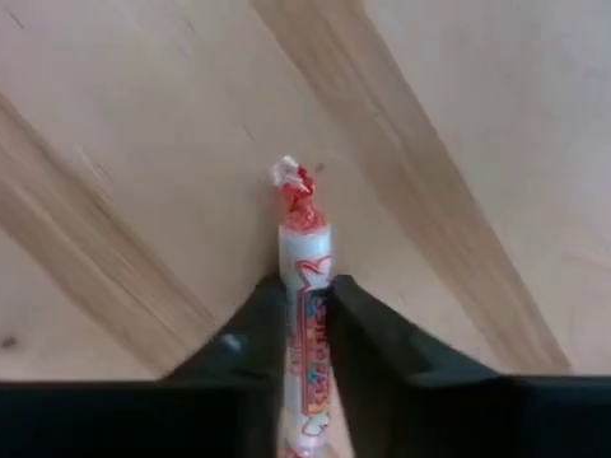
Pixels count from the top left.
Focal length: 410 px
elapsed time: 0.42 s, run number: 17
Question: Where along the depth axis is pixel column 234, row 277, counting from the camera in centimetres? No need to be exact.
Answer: 10 cm

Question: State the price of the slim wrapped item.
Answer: Can't tell from the photo.

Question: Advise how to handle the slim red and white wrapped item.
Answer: Hold it gently around the middle so it doesn't get crushed or slip.

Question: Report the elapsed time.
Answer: 0.42 s

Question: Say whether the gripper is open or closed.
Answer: The gripper's dark fingers are nearly closed, with the slim wrapped item between them.

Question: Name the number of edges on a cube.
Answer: Twelve edges.

